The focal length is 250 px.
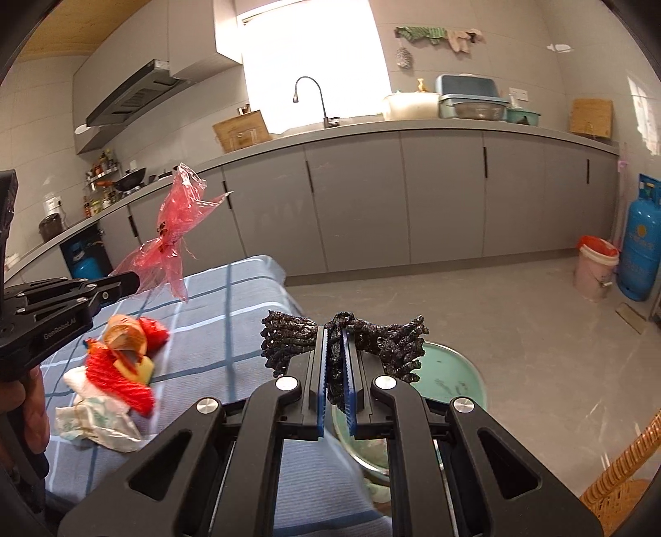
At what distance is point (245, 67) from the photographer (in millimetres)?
1273

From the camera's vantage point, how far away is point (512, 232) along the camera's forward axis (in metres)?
1.08

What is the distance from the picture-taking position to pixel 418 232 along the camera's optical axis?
3.823ft

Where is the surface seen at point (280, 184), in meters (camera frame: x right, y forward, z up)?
(-0.234, 1.124, 0.404)

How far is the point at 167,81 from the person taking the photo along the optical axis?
118.0cm

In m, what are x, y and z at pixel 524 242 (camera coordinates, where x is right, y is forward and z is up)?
(1.057, 1.101, 0.158)

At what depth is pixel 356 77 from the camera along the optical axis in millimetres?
1276

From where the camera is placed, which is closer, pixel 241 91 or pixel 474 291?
pixel 474 291

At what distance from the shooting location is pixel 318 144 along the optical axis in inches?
40.08

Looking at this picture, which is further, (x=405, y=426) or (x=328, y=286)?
(x=328, y=286)

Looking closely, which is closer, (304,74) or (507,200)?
(507,200)

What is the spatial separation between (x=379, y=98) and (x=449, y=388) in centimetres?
161.9

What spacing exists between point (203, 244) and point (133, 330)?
1.22 m

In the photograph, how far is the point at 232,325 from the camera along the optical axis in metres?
0.34

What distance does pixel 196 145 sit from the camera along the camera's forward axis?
156.7 cm

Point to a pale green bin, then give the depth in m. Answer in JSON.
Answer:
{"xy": [450, 372], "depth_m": 0.360}

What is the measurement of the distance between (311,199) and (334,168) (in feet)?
0.59

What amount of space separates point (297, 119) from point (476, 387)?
66.34 inches

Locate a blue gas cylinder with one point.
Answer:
(640, 252)

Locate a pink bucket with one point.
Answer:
(597,269)
